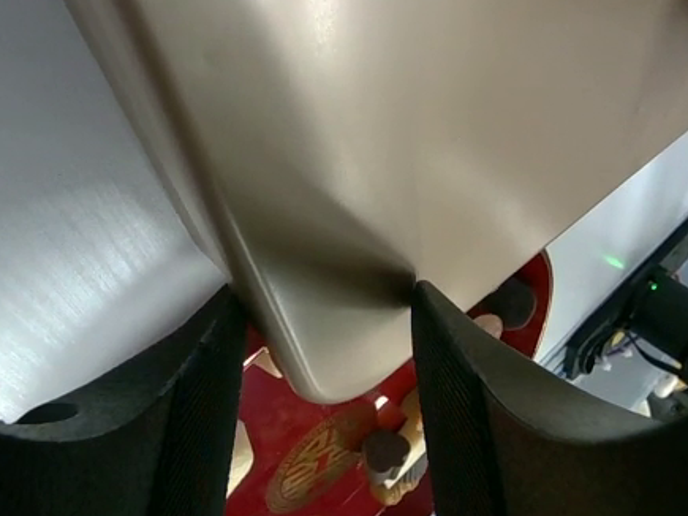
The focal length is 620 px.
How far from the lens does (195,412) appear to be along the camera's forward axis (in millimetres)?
87

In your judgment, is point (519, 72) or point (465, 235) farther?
point (465, 235)

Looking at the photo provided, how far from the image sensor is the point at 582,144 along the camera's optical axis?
0.531 ft

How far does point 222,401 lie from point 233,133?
0.147 ft

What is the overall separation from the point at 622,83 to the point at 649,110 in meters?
0.023

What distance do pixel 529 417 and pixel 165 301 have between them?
0.459 feet

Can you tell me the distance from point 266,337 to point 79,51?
0.073m

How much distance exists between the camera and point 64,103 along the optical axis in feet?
0.436

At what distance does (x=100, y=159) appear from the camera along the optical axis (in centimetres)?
14.7

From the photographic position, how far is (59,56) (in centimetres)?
12.7

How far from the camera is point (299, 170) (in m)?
0.107

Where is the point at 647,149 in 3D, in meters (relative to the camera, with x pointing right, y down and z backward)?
(0.093, -0.033, -0.187)

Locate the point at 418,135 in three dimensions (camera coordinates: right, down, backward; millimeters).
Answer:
(15, -24, -120)

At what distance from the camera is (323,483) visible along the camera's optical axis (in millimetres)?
340

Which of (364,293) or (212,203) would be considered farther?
(364,293)

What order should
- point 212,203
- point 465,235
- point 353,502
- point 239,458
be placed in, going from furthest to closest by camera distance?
point 353,502 → point 239,458 → point 465,235 → point 212,203

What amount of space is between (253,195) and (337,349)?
51 millimetres

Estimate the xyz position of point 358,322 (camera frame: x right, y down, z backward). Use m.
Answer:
(0.003, 0.014, -0.143)

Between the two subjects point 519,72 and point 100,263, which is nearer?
point 519,72

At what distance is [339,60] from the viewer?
100mm

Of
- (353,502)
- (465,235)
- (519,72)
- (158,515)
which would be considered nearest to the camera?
(158,515)

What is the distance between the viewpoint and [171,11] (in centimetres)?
8.1

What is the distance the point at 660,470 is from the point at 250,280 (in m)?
0.085
